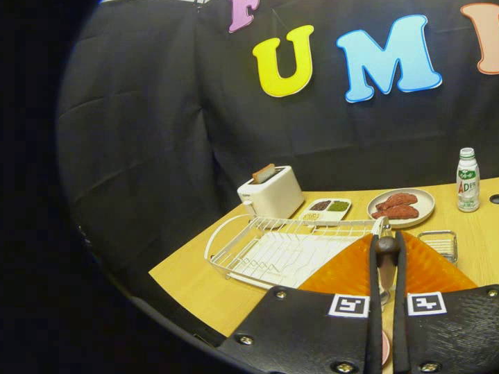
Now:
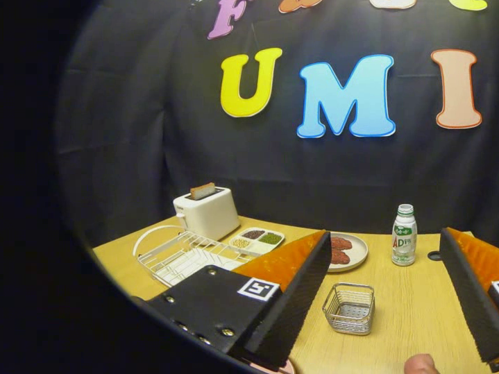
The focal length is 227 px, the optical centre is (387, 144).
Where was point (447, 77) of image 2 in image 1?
[480, 28]
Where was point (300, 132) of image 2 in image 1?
[349, 98]
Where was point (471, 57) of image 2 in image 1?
[498, 9]
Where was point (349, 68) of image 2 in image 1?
[385, 31]
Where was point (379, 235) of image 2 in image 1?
[441, 185]
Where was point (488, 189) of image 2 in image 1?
out of view
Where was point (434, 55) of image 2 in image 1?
[463, 9]
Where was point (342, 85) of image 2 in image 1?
[382, 47]
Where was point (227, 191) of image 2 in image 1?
[288, 168]
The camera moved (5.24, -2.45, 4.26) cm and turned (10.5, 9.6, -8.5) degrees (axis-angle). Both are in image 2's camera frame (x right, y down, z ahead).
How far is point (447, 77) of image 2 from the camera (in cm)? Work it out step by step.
Match in image 1: (480, 28)
Lens distortion: too large to triangulate
Depth by eye ≈ 66.6 cm
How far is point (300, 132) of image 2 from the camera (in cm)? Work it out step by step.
Match in image 1: (349, 98)
Lens distortion: too large to triangulate
Depth by eye ≈ 72.1 cm
